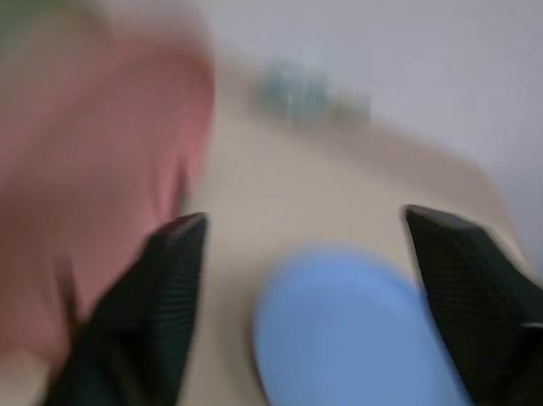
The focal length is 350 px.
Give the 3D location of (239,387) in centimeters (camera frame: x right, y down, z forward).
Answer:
(-2.2, 12.5, 23.4)

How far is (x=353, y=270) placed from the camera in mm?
339

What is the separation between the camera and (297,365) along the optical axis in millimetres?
254

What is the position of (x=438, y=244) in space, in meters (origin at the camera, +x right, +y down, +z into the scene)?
(0.039, 0.010, 0.081)

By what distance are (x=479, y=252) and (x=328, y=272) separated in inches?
10.22

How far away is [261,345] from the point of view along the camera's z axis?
0.253 metres

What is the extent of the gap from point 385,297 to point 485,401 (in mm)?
285

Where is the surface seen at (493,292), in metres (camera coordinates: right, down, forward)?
(0.040, 0.016, 0.063)

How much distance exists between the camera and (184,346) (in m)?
0.074

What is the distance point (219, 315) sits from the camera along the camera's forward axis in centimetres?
26.6

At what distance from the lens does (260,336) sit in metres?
0.257

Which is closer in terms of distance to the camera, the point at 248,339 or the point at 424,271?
the point at 424,271

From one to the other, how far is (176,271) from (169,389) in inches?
0.89

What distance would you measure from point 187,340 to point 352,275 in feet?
0.916

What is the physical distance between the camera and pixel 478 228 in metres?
0.076

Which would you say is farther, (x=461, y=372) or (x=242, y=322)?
(x=242, y=322)

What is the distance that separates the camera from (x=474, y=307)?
0.068m

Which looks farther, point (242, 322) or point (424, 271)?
point (242, 322)

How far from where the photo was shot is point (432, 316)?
85 mm

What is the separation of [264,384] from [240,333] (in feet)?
0.134

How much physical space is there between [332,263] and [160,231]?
10.48 inches
